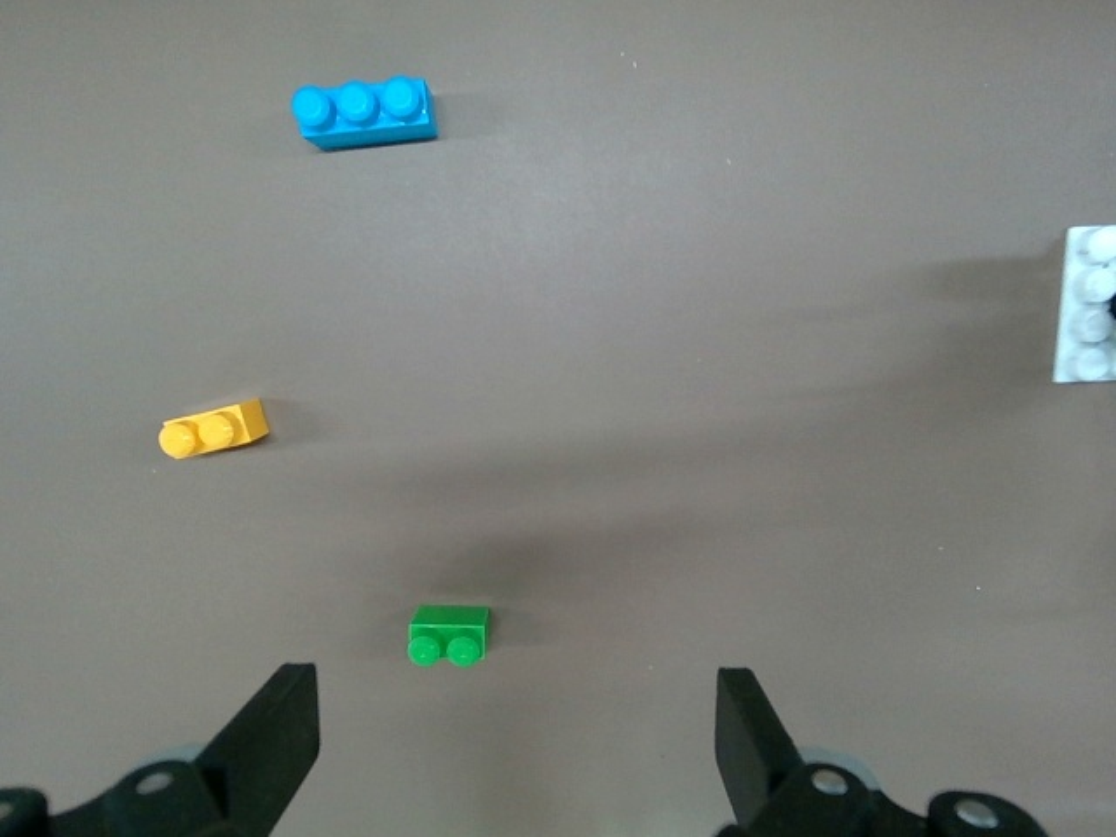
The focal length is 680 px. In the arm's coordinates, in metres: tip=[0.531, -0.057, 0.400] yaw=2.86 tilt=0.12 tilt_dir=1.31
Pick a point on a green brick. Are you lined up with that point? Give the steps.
Green brick: at (450, 632)
Going straight down, the gripper lands at: (549, 401)
Gap right in the image ≈ -0.084 m
Gap up in the image ≈ -0.184 m
Image right, in the arm's axes = (cos(yaw), sin(yaw)) = (cos(2.86), sin(2.86)) = (-0.961, 0.278)
Image up, in the arm's axes = (-sin(yaw), cos(yaw)) = (-0.278, -0.961)
Move = gap right × image right + gap up × image up = -0.084 × (-0.961, 0.278) + (-0.184) × (-0.278, -0.961) = (0.132, 0.153) m
New position = tip + move = (0.531, -0.057) + (0.132, 0.153) = (0.663, 0.096) m
Length of the move = √(0.132² + 0.153²) = 0.202 m
Lined up (within 0.02 m)? 0.202 ≥ 0.02, so no
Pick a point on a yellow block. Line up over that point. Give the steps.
Yellow block: at (234, 426)
Going straight down, the gripper lands at: (549, 401)
Gap right in the image ≈ -0.243 m
Gap up in the image ≈ -0.008 m
Image right, in the arm's axes = (cos(yaw), sin(yaw)) = (cos(2.86), sin(2.86)) = (-0.961, 0.278)
Image up, in the arm's axes = (-sin(yaw), cos(yaw)) = (-0.278, -0.961)
Move = gap right × image right + gap up × image up = -0.243 × (-0.961, 0.278) + (-0.008) × (-0.278, -0.961) = (0.236, -0.060) m
New position = tip + move = (0.531, -0.057) + (0.236, -0.060) = (0.767, -0.117) m
Length of the move = √(0.236² + (-0.060)²) = 0.244 m
Already lined up (within 0.02 m)? 0.244 ≥ 0.02, so no
